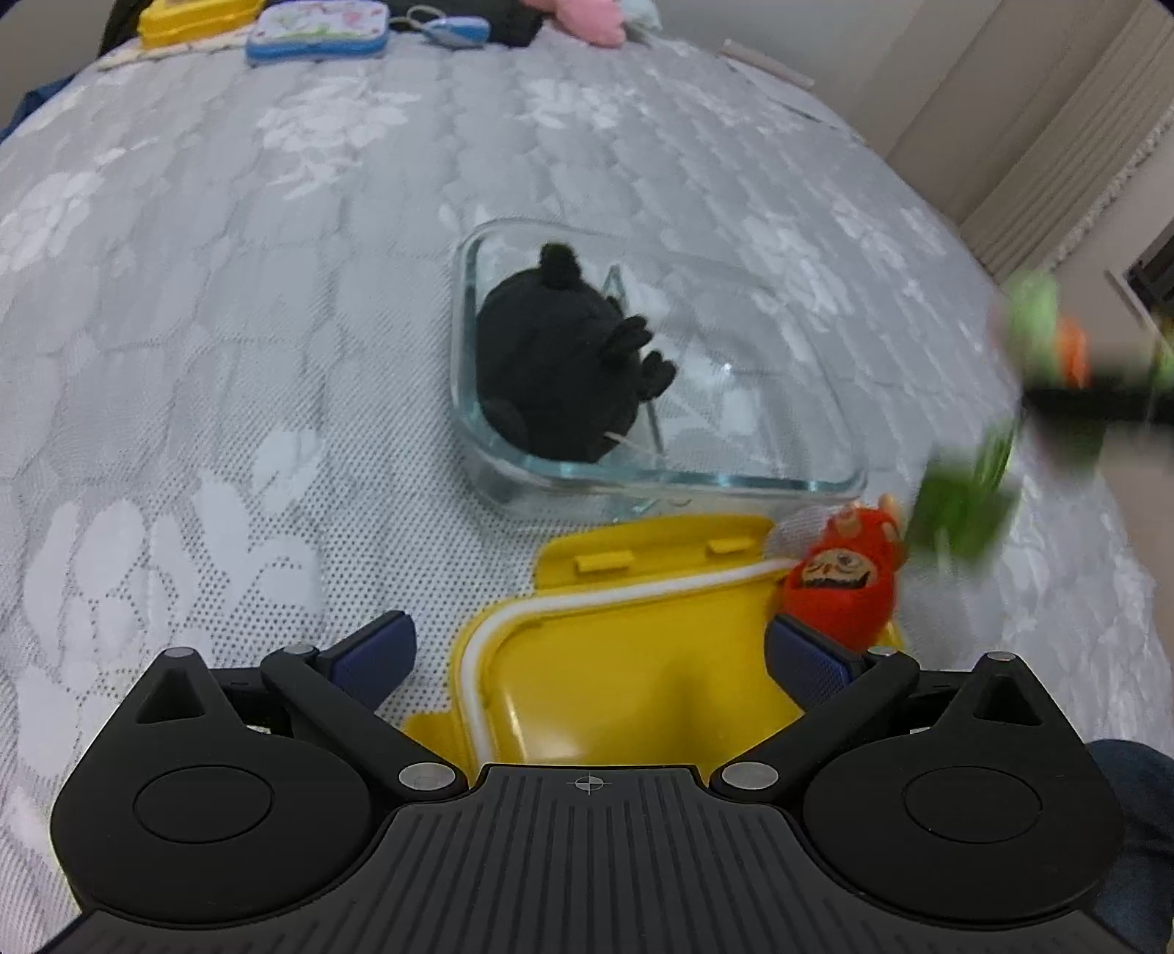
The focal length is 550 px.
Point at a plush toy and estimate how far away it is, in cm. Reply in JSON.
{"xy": [564, 379], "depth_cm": 19.2}
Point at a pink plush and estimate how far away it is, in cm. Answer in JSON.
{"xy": [596, 21], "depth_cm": 59.3}
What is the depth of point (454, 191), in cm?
31.6
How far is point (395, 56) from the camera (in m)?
0.415
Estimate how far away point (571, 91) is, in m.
0.479
